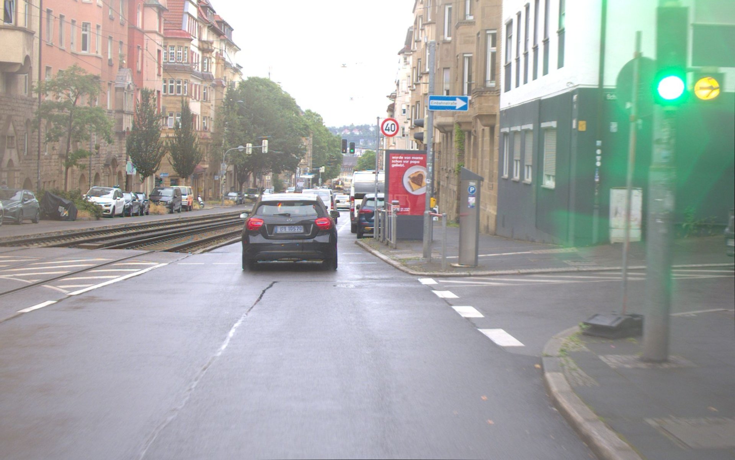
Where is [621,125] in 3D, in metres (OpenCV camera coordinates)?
(5.19, -2.01, 26.60)

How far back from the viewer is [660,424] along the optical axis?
334 inches

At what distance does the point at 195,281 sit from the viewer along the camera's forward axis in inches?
819

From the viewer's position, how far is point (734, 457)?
747 centimetres

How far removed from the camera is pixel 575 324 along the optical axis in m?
15.1

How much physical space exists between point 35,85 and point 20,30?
5.32 metres

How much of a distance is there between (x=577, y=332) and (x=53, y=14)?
65517 millimetres

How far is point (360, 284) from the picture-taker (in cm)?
2057

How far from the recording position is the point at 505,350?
42.4 ft

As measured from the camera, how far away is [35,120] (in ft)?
232

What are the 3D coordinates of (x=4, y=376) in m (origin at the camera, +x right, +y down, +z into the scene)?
(-2.94, 1.22, 10.69)

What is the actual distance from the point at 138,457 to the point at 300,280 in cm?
1336

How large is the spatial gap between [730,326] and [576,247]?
1265 cm

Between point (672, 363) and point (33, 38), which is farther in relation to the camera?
point (33, 38)

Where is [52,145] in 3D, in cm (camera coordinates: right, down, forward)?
(-1781, -451, 7478)

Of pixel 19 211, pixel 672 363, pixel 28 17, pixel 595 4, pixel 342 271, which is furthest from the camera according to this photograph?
pixel 28 17

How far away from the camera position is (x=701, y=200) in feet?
87.5

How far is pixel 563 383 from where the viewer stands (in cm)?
1042

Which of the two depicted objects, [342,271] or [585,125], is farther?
[585,125]

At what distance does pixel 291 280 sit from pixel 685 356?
1010 cm

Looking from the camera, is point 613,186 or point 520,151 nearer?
point 613,186

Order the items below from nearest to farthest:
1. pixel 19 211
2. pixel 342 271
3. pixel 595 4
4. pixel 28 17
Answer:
1. pixel 342 271
2. pixel 595 4
3. pixel 19 211
4. pixel 28 17

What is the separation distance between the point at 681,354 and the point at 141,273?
42.4ft
